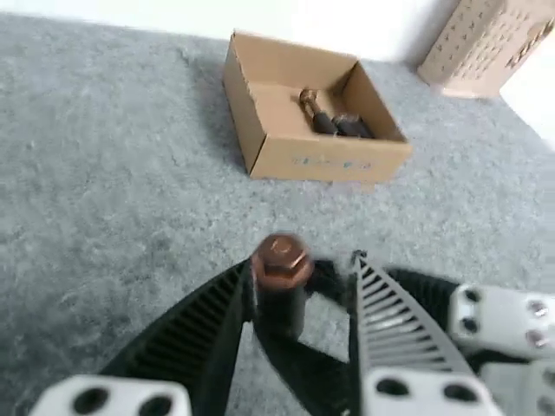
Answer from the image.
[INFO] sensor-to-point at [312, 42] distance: 524 mm
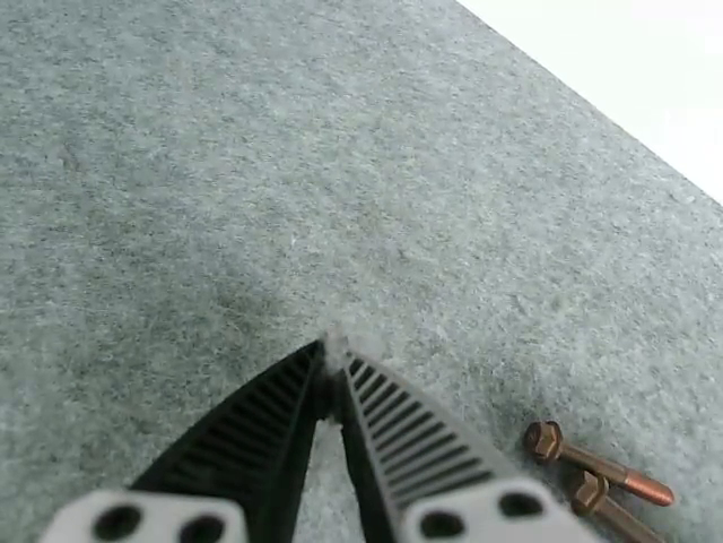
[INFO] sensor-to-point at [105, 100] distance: 277 mm
